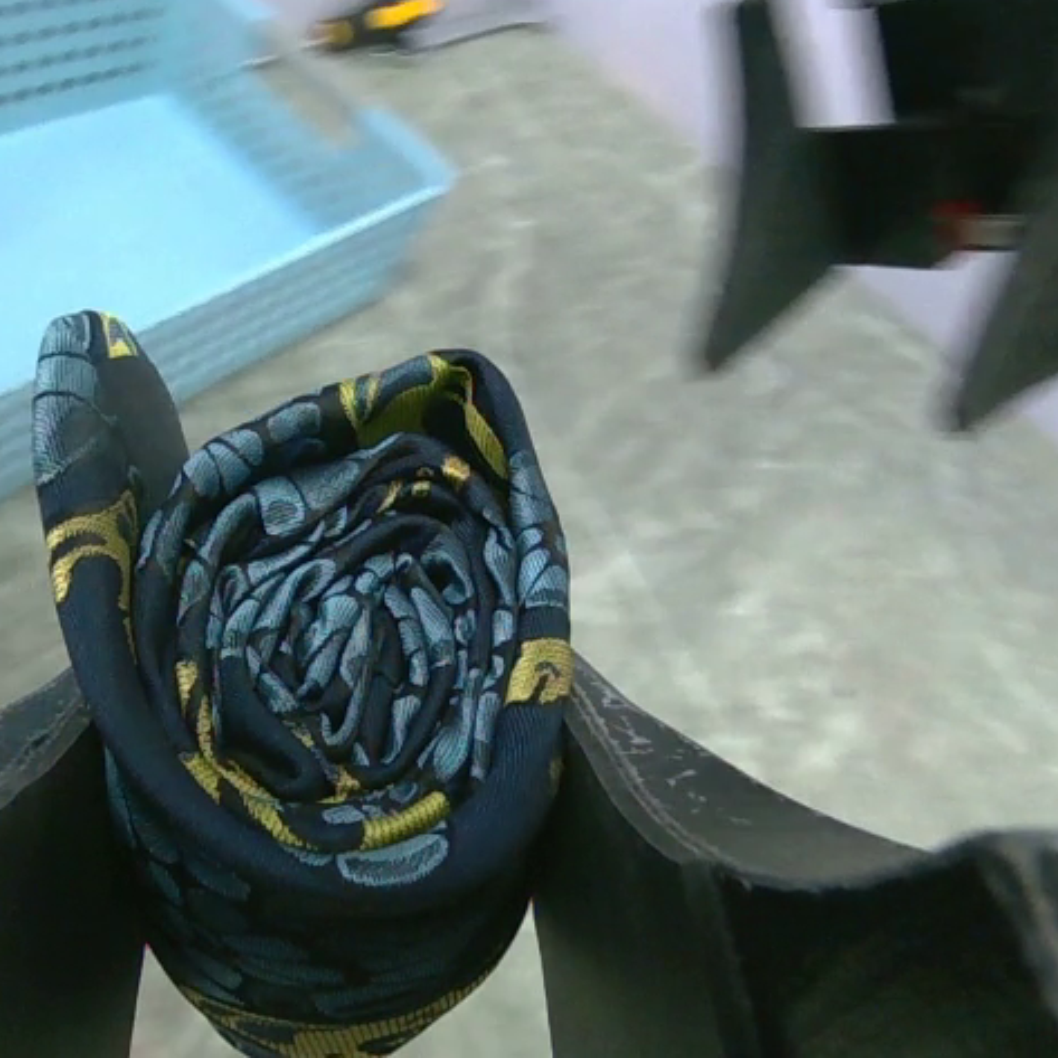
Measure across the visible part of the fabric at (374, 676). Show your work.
Physical size: about 5.2 cm
Edges: (83, 691), (572, 666)
Size in pixels = sqrt((572 - 83)^2 + (691 - 666)^2) = 490 px
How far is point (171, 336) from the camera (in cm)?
39.7
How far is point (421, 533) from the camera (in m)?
0.128
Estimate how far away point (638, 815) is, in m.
0.078
